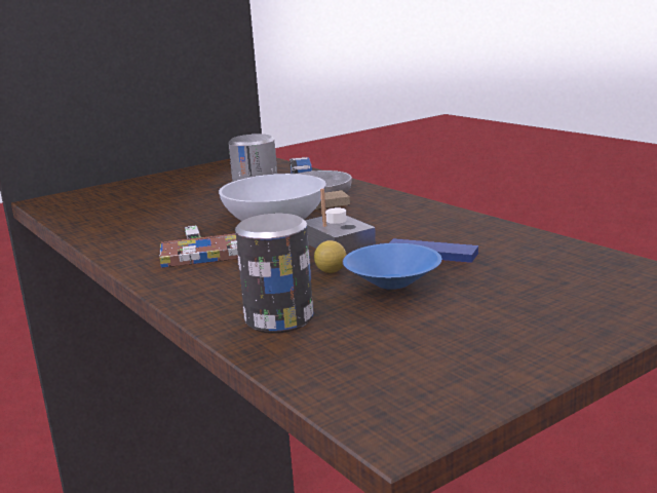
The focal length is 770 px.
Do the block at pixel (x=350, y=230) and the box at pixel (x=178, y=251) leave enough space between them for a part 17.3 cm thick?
no

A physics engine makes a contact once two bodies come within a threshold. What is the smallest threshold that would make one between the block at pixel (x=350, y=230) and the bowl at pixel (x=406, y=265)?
5.7 cm

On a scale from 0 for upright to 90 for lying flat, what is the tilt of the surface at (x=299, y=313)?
0°

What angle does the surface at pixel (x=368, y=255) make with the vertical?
51°

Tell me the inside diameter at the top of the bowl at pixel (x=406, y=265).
10.6 cm

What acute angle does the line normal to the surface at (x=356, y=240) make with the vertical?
90°

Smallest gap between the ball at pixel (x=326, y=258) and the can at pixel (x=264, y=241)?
8.9 cm

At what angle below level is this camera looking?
19°

